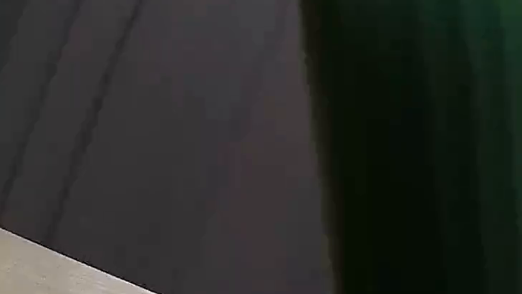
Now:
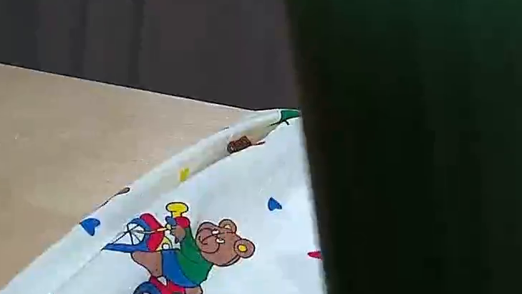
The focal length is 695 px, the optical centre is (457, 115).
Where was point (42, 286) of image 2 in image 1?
out of view
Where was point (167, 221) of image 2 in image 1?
out of view
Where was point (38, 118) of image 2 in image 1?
out of view
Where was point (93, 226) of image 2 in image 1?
out of view
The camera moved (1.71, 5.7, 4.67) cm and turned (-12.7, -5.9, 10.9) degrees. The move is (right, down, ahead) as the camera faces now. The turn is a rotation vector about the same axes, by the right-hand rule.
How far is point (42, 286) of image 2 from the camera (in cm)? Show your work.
In image 1: out of view, so can't triangulate
Estimated depth ~ 22.2 cm
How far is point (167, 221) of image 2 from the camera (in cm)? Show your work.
In image 1: out of view, so can't triangulate
Estimated depth ~ 27.2 cm
